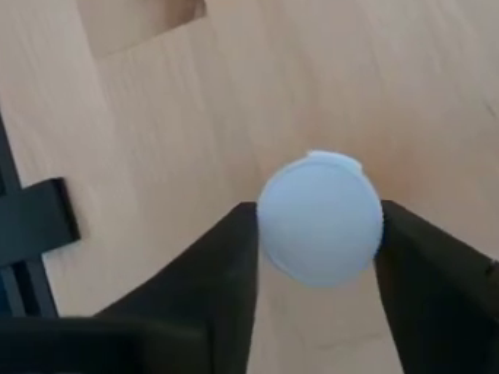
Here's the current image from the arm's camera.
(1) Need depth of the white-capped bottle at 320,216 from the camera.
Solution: Close to 9.7cm.
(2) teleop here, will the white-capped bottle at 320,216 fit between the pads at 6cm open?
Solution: yep
